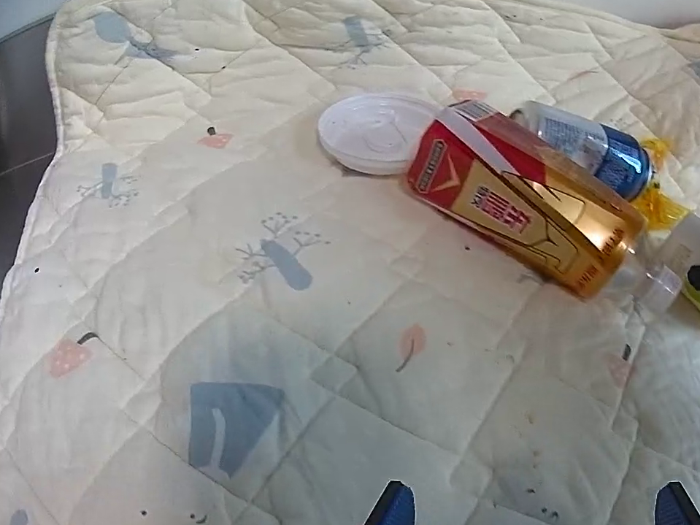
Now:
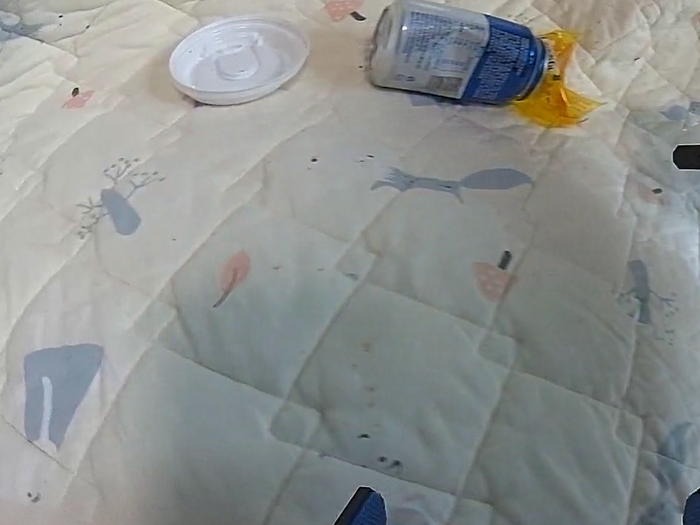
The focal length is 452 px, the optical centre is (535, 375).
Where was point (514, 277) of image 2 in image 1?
[634, 367]
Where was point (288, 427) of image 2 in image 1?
[465, 480]
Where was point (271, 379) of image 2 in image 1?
[450, 438]
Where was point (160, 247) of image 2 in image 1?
[335, 308]
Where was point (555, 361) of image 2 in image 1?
[667, 438]
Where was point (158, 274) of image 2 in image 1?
[336, 332]
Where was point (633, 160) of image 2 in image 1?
out of view
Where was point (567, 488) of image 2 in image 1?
out of view
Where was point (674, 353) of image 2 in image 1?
out of view
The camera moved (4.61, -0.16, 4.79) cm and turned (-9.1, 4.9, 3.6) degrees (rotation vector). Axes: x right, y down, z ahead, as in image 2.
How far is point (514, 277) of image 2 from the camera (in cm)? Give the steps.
Match in image 1: (634, 367)
Lens distortion: small
Without the rotation = (634, 367) rotated by (9.1, -4.9, -3.6) degrees = (592, 290)
Shift in x = 592 − 514 = 78 px
Pixels from centre = 592 − 535 = 57 px
Depth = (focal length × move right − pixels from centre × move ahead) ÷ shift = (452 × 4.61 − 57 × 4.79) ÷ 78 = (2083.72 − 273.03) ÷ 78 = 1810.69 ÷ 78 = 23.2 cm
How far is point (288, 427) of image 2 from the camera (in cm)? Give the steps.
Match in image 1: (465, 480)
Lens distortion: too large to triangulate
Estimated depth ≈ 14.6 cm
